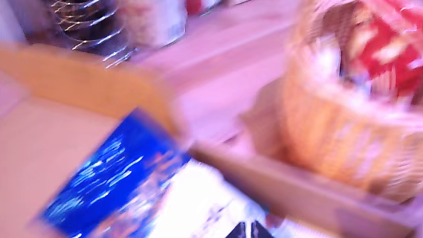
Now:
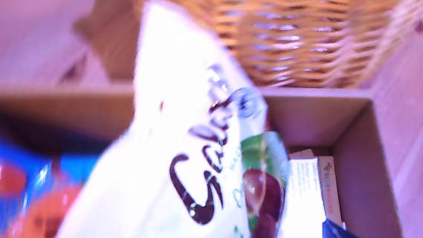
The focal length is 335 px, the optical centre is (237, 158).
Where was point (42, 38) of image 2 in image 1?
[219, 120]
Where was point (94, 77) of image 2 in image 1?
[246, 146]
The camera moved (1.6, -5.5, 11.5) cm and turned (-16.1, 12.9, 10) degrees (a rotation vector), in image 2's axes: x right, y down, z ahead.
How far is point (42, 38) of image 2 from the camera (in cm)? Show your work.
In image 1: (219, 120)
Lens distortion: small
With the camera's turn undone = (219, 120) rotated by (16.1, -12.9, -10) degrees = (120, 26)
Shift in x = 120 − 42 = 78 px
Pixels from centre = 120 − 237 = -117 px
Depth = (focal length × move right − pixels from centre × move ahead) / shift = (335 × 1.6 − (-117) × 11.5) / 78 = (536 − (-1345.5)) / 78 = 1881.5 / 78 = 24.1 cm
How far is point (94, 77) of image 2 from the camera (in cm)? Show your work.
In image 1: (246, 146)
Lens distortion: small
With the camera's turn undone = (246, 146) rotated by (16.1, -12.9, -10) degrees = (157, 52)
Shift in x = 157 − 94 = 63 px
Pixels from centre = 157 − 237 = -80 px
Depth = (focal length × move right − pixels from centre × move ahead) / shift = (335 × 1.6 − (-80) × 11.5) / 63 = (536 − (-920)) / 63 = 1456 / 63 = 23.1 cm
